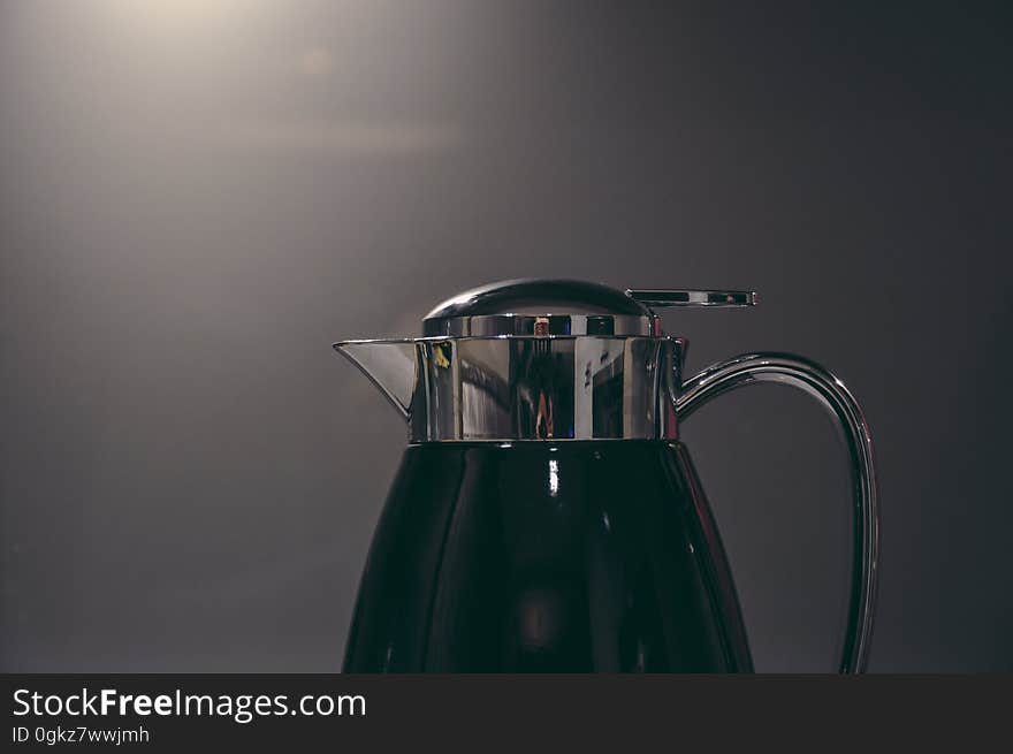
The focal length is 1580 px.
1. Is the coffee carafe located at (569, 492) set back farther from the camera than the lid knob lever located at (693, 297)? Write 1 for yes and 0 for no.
0
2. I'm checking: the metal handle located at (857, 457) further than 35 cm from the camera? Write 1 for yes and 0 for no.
1
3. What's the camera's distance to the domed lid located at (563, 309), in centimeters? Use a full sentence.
Relative to the camera, the domed lid located at (563, 309) sits at a depth of 49.2 cm.
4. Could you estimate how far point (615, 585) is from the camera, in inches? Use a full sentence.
The range from the camera to point (615, 585) is 18.4 in.
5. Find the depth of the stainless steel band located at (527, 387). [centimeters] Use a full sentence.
In camera coordinates, the stainless steel band located at (527, 387) has a depth of 48.3 cm.
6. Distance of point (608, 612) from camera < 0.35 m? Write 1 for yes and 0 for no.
0
